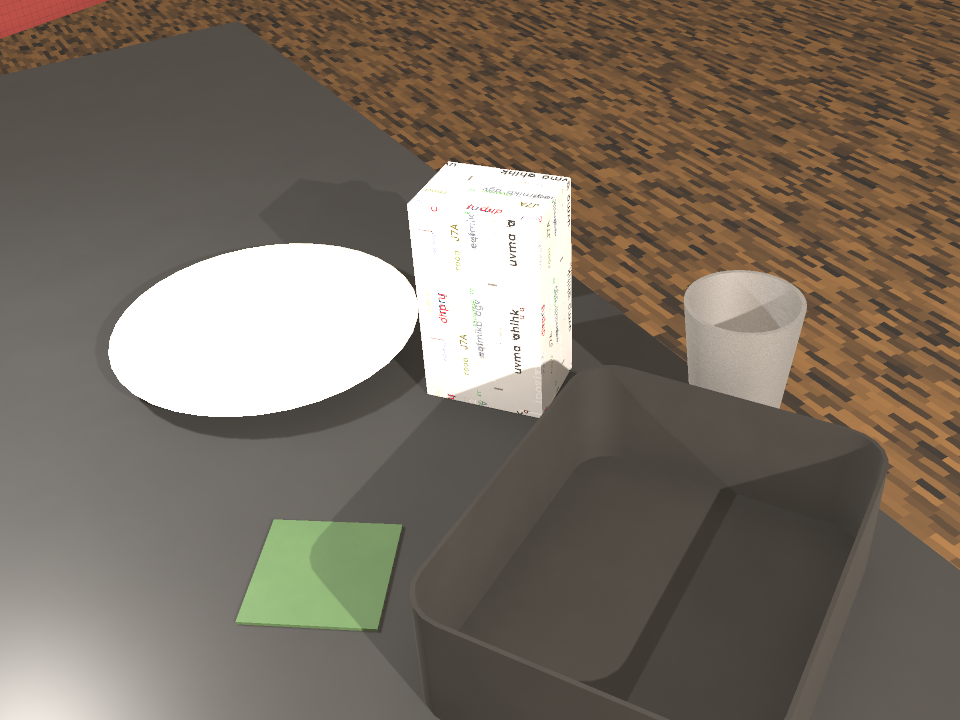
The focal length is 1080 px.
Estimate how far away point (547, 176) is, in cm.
73.8
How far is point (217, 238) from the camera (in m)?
1.03
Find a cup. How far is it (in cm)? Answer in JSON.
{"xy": [742, 353], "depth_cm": 66.9}
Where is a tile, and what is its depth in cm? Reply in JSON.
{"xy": [322, 575], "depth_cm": 66.7}
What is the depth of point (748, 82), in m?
3.03
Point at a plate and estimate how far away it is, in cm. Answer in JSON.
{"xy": [263, 330], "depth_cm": 88.9}
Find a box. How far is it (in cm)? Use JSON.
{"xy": [494, 285], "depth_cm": 72.9}
